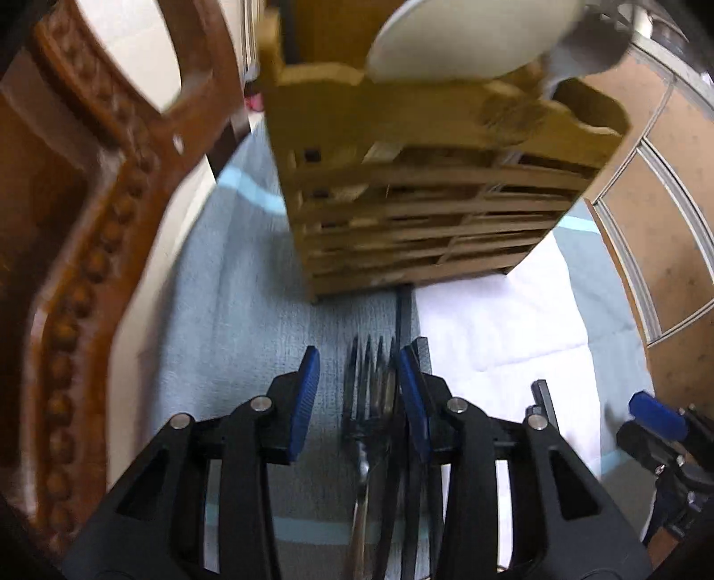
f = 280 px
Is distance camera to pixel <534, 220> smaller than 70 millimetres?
no
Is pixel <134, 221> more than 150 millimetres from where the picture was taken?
no
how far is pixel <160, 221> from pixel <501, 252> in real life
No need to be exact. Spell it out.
one hundred sixty-nine millimetres
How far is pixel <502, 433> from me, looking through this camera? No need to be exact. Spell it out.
sixty-seven millimetres
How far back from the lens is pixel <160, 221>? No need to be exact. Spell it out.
one hundred two millimetres
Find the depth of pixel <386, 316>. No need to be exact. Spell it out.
one hundred thirty-six millimetres
